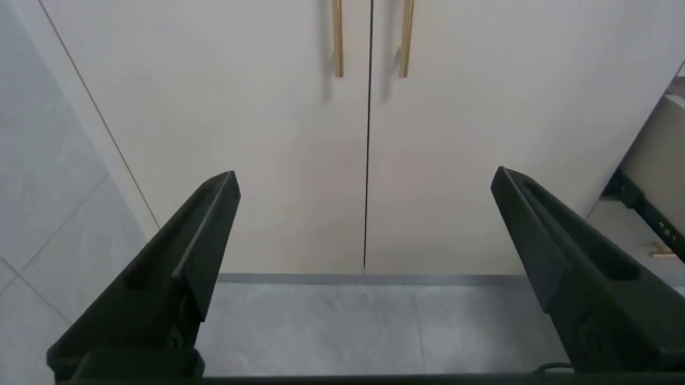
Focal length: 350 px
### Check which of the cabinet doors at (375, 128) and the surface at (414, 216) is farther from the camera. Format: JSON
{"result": "surface at (414, 216)"}

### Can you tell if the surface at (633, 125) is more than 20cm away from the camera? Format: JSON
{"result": true}

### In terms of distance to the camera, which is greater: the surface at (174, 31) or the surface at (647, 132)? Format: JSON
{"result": "surface at (647, 132)"}

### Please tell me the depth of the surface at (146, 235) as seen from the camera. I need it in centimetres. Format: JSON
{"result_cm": 67.8}

